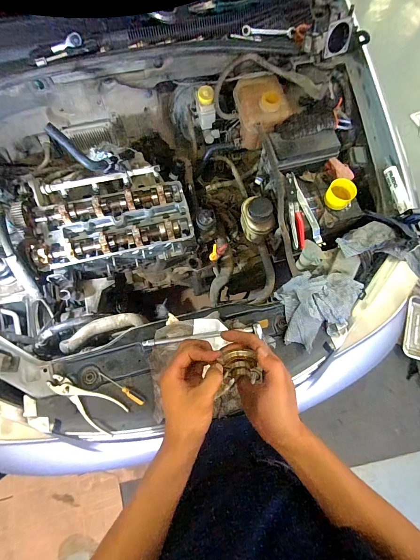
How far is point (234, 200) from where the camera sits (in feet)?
3.211

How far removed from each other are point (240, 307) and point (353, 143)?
62.6cm

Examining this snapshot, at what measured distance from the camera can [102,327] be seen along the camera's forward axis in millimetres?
773

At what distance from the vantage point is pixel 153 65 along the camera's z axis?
81.4 centimetres

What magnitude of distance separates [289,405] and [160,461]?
17.9 cm

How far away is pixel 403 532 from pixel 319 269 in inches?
21.36

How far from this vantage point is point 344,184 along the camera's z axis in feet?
2.500

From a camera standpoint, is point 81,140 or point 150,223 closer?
point 150,223

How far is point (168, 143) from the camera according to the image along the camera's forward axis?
1.107m

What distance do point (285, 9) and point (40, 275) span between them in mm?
1032

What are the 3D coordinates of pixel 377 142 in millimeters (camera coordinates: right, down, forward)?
(491, -404, 823)

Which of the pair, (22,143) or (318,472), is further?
(22,143)

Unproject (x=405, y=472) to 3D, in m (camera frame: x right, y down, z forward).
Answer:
(0.945, 0.934, 1.360)

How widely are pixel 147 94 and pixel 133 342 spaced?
0.805 m

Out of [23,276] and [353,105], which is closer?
[23,276]

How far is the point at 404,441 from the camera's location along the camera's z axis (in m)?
1.391

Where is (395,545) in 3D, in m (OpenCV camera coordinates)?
(0.212, 0.303, 0.320)

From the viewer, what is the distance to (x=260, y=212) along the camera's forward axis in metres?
0.763

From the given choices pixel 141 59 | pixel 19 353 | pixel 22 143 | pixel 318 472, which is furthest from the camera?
pixel 22 143

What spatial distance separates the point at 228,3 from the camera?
30.68 inches

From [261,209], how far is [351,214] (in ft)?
0.843

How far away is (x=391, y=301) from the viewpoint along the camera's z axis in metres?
0.770

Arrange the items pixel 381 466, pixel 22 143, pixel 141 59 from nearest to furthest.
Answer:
pixel 141 59 → pixel 22 143 → pixel 381 466
